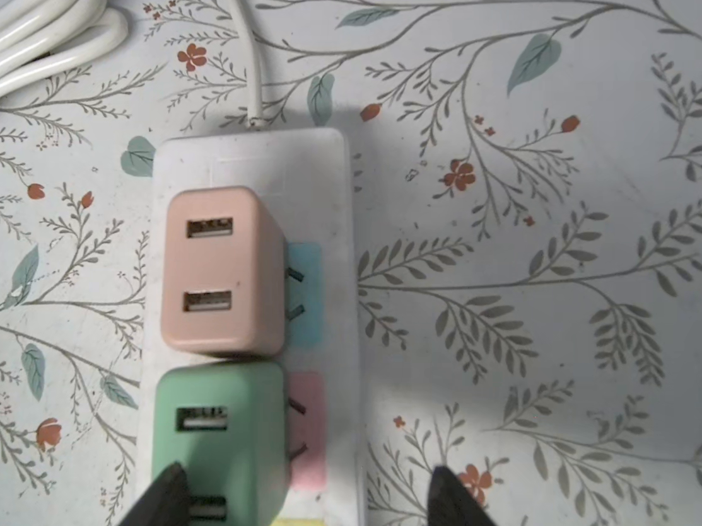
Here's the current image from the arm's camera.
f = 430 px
A person facing toward the camera: which side of the strip is the green plug seen at (218,423) on for them, left or right? Answer: Right
To bring the camera into contact with one of the green plug seen at (218,423) or the strip, which needs more travel? Answer: The strip
From the camera's perspective, is 'to the right of the green plug seen at (218,423)' a wrong description of where the strip is? Answer: No
Suppose both were swapped for identical balls at the same spots. Which ball would appear tinier, the strip or the pink plug seen at (218,272)? Answer: The strip
